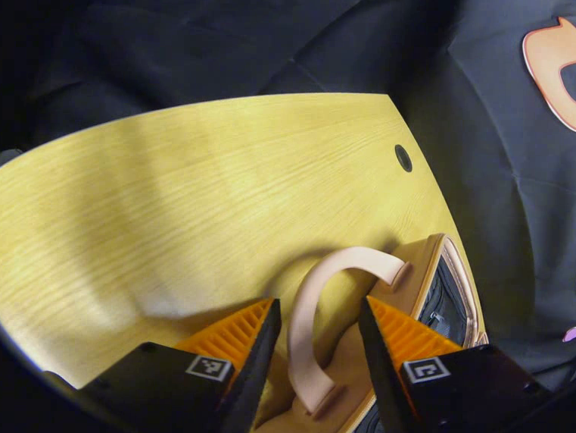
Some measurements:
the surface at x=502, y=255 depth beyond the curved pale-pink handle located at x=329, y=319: 23.9 centimetres
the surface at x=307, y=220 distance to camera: 18.2 centimetres
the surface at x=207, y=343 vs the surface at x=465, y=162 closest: the surface at x=207, y=343
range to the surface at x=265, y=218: 15.9 centimetres
